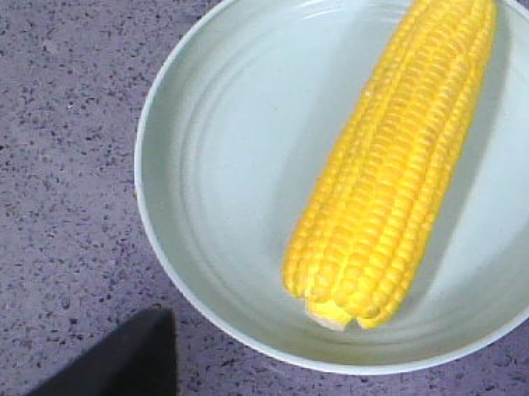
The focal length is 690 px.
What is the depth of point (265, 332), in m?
0.268
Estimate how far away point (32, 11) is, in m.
0.353
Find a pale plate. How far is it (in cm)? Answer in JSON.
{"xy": [252, 95], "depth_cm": 32.4}
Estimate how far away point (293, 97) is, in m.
0.325
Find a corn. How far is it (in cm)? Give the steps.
Pixel: (361, 232)
Opposite edges: (354, 112), (457, 156)
Size in the image = √((457 − 354)² + (156 − 112)²) = 112 px
True size ≈ 4.5 cm
Distance = focal length × true size ÷ size in the image = 690 × 4.5 ÷ 112 = 27.7 cm
